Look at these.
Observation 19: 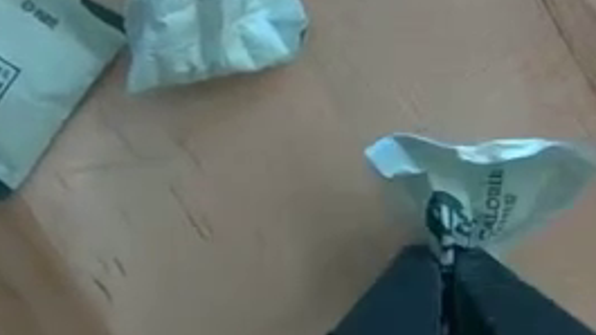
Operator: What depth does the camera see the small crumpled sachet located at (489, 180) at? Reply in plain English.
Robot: It's 10.6 cm away.
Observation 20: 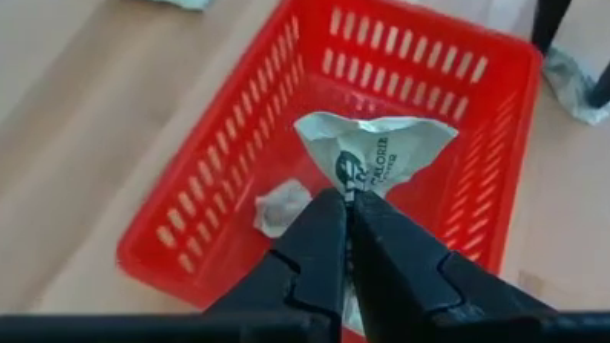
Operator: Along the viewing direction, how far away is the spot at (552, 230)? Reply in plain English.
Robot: Maybe 23.1 cm.
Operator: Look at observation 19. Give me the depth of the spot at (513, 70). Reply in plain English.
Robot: Roughly 11.2 cm.
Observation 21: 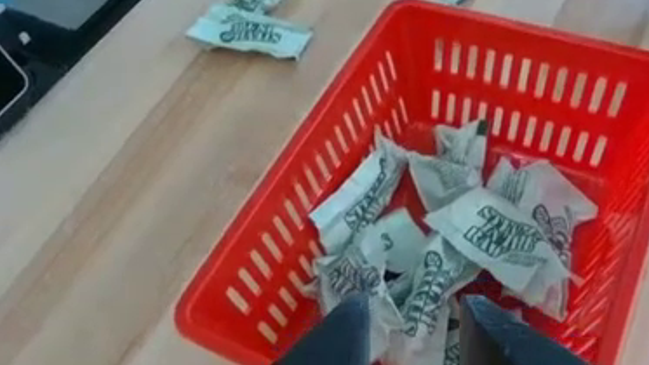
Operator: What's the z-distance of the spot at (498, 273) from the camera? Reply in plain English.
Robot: That's 18.4 cm.
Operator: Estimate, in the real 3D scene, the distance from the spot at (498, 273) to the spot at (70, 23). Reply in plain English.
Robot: Around 29.1 cm.
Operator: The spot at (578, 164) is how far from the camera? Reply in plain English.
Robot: Estimated at 22.5 cm.
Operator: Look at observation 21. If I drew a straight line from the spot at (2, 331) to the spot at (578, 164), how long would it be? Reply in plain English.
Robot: About 24.4 cm apart.
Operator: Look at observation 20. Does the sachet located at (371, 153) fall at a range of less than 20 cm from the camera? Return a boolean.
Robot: True
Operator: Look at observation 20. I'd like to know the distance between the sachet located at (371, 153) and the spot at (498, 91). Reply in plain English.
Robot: ~13.5 cm
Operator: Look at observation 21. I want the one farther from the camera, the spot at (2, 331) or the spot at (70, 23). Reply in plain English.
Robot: The spot at (70, 23) lies farther out.
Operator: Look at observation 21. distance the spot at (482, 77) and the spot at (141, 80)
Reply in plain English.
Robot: The distance is about 18.1 cm.
